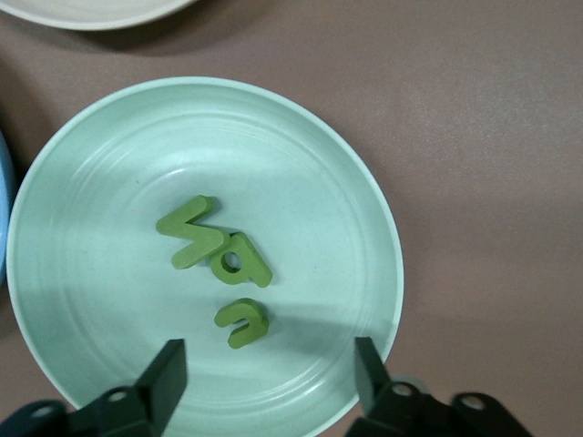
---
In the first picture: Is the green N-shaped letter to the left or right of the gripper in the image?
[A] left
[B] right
A
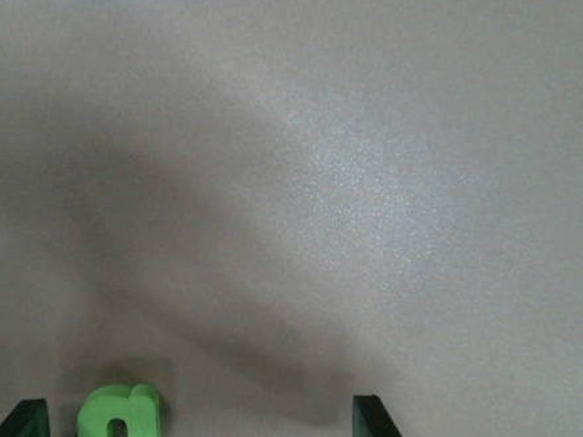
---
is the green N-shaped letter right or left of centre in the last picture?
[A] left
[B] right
A
